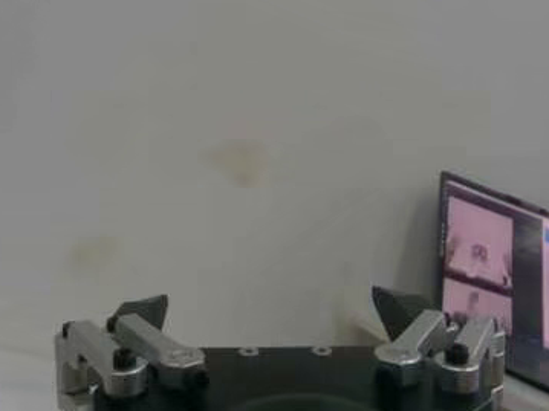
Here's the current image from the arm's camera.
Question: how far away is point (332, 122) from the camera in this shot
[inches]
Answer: Maybe 30.9 inches.

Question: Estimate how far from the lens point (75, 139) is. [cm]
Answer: Depth: 65.4 centimetres.

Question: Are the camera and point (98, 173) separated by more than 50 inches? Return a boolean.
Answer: false

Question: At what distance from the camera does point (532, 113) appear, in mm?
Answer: Roughly 919 millimetres from the viewpoint.

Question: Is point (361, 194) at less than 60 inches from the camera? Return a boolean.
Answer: true

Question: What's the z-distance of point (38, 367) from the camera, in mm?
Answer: Somewhere near 591 millimetres.

